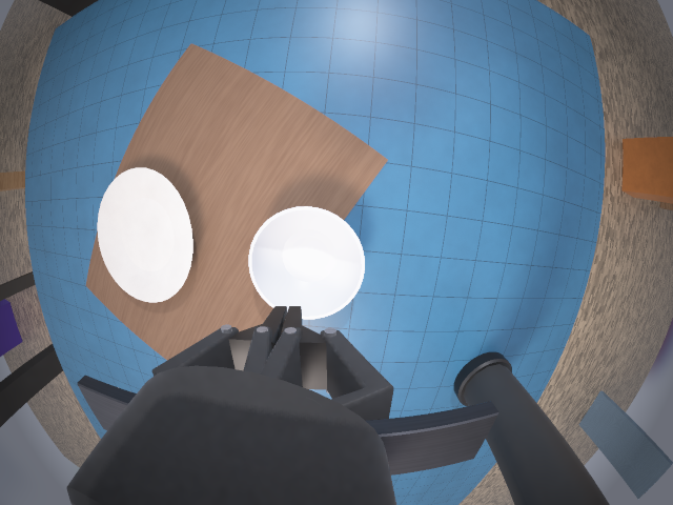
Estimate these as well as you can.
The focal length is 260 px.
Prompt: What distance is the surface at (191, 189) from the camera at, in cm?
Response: 25.4 cm from the camera.

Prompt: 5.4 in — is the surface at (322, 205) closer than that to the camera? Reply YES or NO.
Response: NO

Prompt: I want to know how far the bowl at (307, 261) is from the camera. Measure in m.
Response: The bowl at (307, 261) sits about 0.269 m away.

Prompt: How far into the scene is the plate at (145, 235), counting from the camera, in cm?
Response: It's 26.1 cm away.

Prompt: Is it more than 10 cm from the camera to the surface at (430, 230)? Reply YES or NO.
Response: YES

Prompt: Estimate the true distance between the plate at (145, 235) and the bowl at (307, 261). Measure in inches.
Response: Straight line: 8.0 in.

